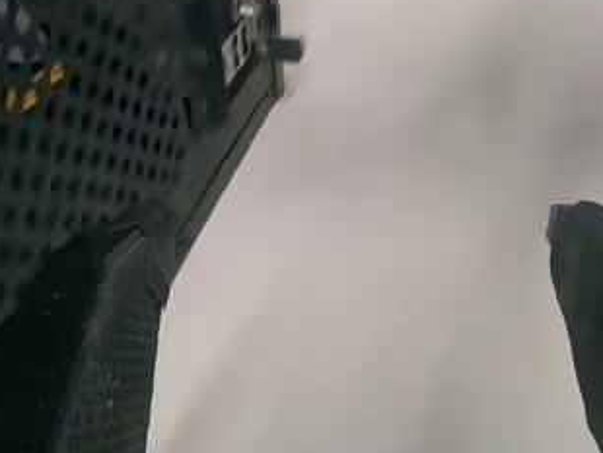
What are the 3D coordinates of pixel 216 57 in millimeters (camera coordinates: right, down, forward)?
(-26, -52, 230)

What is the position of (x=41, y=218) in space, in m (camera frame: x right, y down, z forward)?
(-0.055, -0.002, 0.161)

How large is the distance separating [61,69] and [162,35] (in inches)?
1.85

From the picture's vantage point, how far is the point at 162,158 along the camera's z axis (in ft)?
0.702

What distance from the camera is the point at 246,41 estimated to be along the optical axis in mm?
261

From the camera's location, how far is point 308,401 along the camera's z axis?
200 mm

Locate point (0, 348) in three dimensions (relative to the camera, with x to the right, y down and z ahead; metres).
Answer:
(-0.027, 0.011, 0.070)

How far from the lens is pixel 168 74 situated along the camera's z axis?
20.7cm

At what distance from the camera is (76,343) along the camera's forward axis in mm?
69

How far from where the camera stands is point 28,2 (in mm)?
142

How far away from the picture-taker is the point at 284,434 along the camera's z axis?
19.3cm

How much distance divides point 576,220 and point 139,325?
0.182ft

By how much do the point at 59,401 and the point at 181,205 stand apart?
17.0 centimetres

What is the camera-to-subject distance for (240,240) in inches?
9.74

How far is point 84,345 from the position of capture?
7.0 cm
